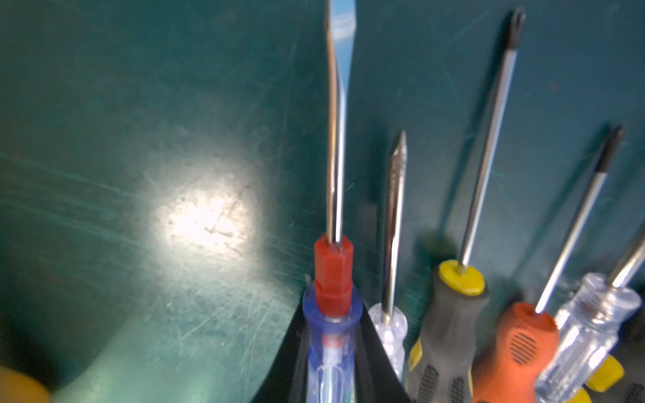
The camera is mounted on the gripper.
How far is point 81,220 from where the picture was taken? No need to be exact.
72 mm
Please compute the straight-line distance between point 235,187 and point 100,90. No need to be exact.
40 mm
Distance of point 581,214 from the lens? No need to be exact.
83 mm
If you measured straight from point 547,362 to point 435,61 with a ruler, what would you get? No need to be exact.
117 mm
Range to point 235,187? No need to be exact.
71 mm
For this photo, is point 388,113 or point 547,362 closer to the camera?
point 388,113
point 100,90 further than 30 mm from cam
yes
